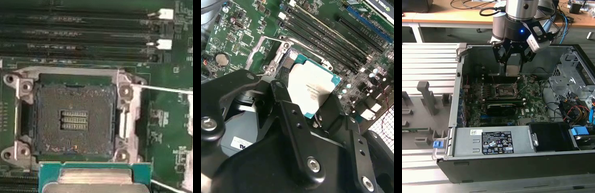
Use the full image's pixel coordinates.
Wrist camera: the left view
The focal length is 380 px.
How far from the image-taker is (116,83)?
0.275 meters

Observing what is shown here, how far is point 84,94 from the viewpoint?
275 millimetres

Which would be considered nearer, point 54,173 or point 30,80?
point 54,173

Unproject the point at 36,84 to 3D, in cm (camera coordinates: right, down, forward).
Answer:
(-4.3, -0.8, 27.3)

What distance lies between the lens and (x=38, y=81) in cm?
27.4

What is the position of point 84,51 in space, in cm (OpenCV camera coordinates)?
(-0.9, -3.3, 27.3)

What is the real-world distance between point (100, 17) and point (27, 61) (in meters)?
0.061

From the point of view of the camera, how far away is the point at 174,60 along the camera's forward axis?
28.0 centimetres

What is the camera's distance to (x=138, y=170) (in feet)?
0.516

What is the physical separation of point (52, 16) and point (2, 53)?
45 mm

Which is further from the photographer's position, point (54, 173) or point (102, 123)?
point (102, 123)

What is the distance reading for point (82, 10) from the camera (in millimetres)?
269

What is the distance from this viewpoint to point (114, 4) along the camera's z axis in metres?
0.271

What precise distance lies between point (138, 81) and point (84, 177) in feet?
0.464

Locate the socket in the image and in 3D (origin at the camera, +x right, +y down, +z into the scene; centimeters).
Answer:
(74,118), at (-1.6, 1.6, 27.7)

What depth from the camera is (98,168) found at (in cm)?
15.7

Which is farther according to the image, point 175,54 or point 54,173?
point 175,54
